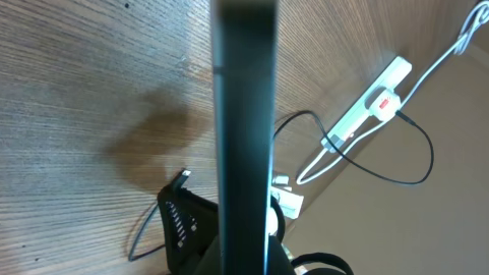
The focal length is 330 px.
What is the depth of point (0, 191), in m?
0.203
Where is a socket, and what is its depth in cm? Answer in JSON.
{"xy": [395, 72], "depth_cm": 56.8}
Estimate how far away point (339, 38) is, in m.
0.369
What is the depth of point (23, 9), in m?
0.145
